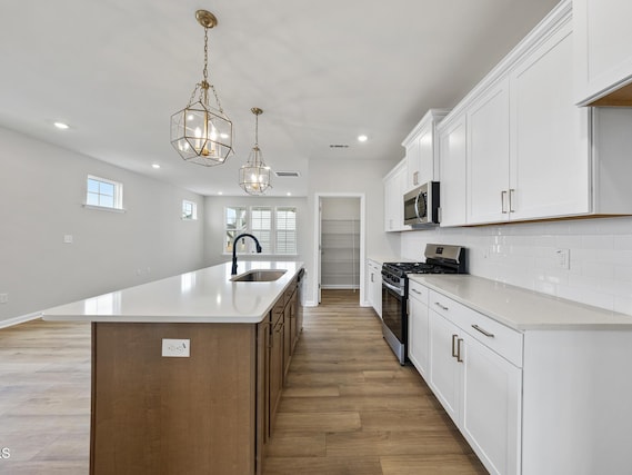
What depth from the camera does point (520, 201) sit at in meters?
1.55

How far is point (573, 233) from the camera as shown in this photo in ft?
4.88

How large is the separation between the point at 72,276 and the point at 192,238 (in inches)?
164

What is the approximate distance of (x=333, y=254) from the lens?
7212 millimetres

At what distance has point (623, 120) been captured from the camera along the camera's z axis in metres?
1.09

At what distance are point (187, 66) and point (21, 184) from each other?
348 centimetres

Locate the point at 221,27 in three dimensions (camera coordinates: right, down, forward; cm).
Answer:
(-63, -142, 191)

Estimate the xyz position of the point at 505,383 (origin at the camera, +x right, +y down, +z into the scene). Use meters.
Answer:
(0.84, 0.64, 1.18)

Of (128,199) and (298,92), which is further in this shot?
(128,199)

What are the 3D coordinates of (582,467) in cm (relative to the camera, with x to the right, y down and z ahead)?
(109, 94, 107)

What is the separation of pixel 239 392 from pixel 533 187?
71.7 inches

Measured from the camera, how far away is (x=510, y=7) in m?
1.64

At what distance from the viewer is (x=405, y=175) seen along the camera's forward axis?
3.63m

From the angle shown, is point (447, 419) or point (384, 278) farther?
point (384, 278)

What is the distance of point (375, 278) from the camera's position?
424 centimetres

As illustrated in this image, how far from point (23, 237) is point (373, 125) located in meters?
5.06

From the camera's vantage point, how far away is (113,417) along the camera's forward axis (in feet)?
4.27

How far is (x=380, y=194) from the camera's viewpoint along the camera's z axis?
5.02 meters

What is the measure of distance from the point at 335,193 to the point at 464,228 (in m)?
2.69

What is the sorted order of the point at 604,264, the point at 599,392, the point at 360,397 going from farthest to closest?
the point at 360,397 → the point at 604,264 → the point at 599,392

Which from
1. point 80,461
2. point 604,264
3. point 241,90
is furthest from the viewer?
point 241,90

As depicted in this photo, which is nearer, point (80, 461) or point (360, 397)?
point (80, 461)

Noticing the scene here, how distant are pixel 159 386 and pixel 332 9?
2.30m
